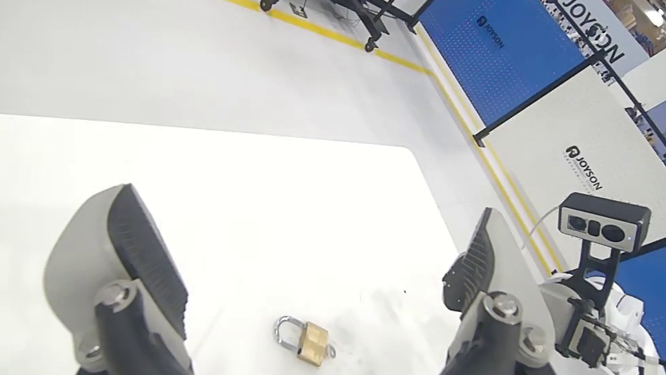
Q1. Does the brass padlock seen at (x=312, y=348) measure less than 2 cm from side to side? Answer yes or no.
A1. No.

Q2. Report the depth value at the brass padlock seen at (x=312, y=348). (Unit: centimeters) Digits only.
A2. 41.0

